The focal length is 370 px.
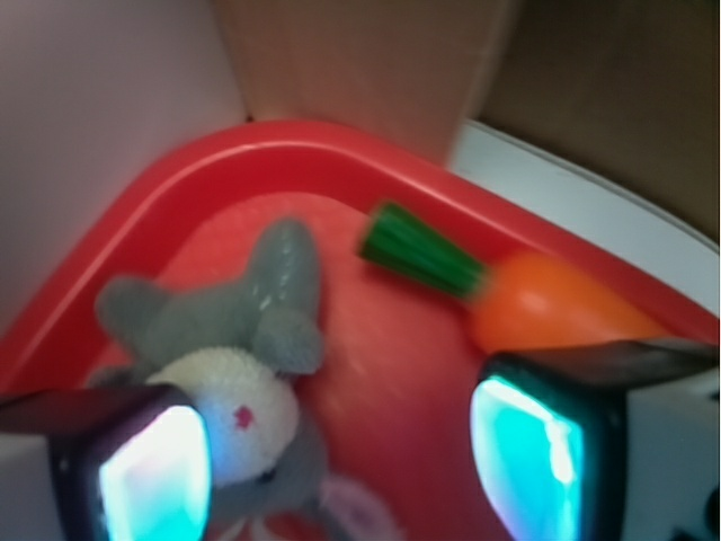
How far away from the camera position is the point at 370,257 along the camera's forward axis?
92 millimetres

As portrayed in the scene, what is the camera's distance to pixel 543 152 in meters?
0.132

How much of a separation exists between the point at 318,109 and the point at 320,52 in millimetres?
19

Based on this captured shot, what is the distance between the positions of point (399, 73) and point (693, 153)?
0.316 feet

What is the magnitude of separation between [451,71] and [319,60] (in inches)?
1.43

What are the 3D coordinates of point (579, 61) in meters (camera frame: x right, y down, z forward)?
(0.070, -0.063, 0.102)

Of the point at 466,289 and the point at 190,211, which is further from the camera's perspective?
the point at 190,211

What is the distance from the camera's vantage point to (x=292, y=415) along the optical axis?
76 millimetres

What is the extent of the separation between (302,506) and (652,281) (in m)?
0.103

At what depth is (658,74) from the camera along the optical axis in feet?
0.302

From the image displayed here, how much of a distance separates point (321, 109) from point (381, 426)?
92mm

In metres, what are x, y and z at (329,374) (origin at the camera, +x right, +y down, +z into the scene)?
(-0.004, 0.028, 0.104)

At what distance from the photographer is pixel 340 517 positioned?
83 mm

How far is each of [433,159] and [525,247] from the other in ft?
0.112

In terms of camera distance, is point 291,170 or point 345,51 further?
point 291,170

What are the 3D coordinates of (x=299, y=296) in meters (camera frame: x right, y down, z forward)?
(-0.010, 0.005, 0.087)

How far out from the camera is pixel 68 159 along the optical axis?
3.72 inches

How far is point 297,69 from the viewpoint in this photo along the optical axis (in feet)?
0.337

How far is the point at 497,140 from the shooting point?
13.4cm

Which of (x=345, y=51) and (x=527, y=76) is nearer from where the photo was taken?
(x=345, y=51)

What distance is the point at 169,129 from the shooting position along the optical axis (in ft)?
0.372
